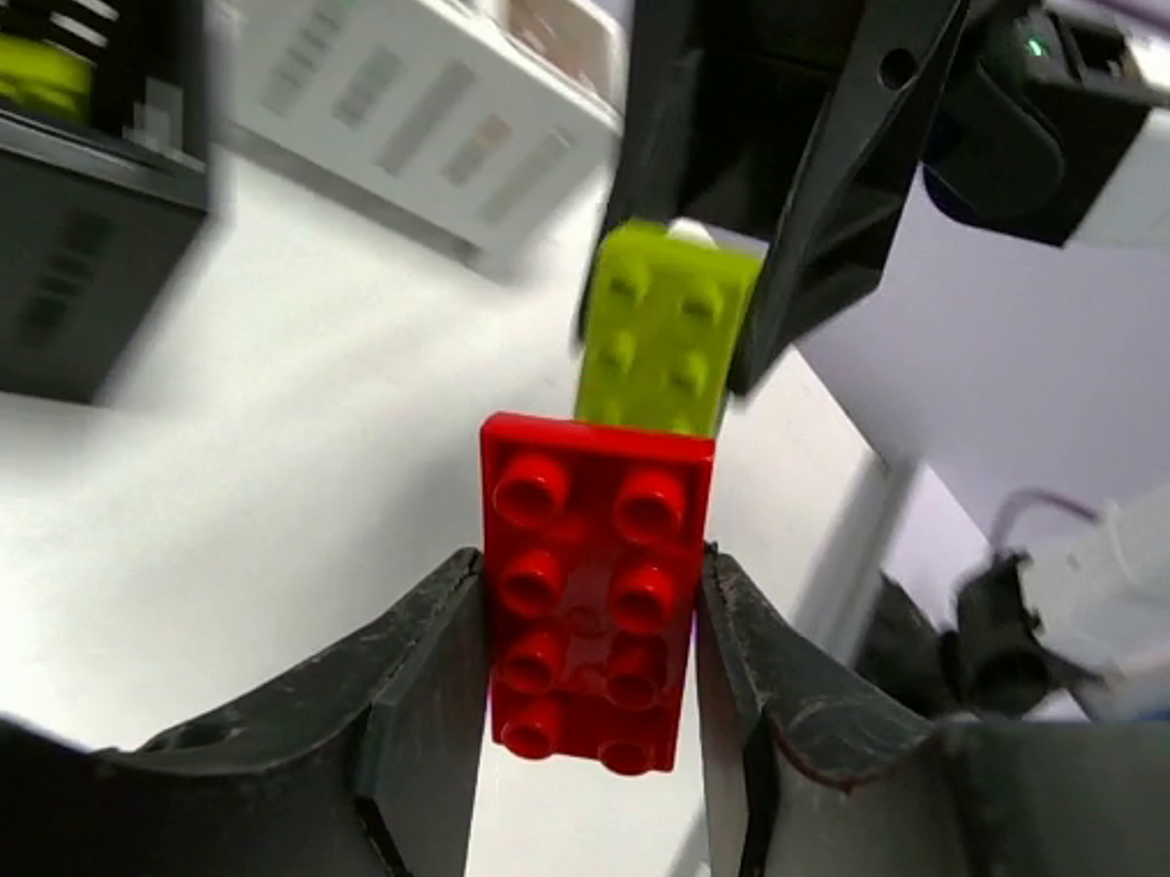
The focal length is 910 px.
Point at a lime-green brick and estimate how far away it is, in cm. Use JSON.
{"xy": [668, 305], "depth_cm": 18.6}
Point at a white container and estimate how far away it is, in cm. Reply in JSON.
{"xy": [416, 58], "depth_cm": 42.3}
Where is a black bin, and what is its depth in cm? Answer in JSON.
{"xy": [51, 213], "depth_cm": 26.2}
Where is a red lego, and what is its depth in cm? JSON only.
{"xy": [594, 508], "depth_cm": 12.5}
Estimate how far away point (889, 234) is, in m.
0.24
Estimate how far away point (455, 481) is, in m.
0.47
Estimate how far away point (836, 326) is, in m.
0.82
